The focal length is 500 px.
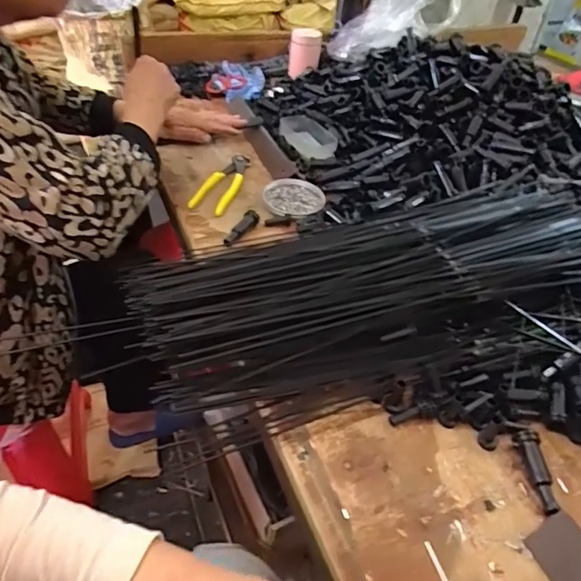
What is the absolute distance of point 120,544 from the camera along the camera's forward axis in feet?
1.18

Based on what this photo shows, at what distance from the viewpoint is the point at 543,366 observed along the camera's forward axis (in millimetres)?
512

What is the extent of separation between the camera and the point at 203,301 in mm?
690

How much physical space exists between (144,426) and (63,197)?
2.137 ft

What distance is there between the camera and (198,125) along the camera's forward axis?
2.746ft

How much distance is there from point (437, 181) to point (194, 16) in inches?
64.23

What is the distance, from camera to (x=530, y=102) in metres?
0.80

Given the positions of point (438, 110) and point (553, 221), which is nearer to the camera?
point (553, 221)

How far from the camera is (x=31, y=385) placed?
76.5 centimetres

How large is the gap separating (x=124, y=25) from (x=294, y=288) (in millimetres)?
1397

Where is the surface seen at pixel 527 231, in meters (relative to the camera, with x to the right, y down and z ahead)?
(0.273, -0.070, 0.571)

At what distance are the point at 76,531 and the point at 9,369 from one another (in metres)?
0.41

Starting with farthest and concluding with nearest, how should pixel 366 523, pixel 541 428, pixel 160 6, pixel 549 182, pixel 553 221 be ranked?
pixel 160 6 > pixel 549 182 > pixel 553 221 > pixel 541 428 > pixel 366 523

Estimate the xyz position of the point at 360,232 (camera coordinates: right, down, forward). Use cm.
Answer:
(9.3, -7.8, 65.7)

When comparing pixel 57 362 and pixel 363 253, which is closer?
pixel 363 253

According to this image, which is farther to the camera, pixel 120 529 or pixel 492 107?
pixel 492 107

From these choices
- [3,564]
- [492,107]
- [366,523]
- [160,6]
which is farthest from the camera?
[160,6]

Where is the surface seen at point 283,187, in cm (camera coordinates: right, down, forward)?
(-1.1, -16.1, 76.4)

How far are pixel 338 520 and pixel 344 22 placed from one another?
1.03 meters

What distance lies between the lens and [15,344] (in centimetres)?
69.6

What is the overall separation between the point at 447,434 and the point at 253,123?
632mm

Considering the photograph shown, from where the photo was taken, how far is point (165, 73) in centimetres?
70.5

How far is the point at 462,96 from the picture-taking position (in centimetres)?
79.9
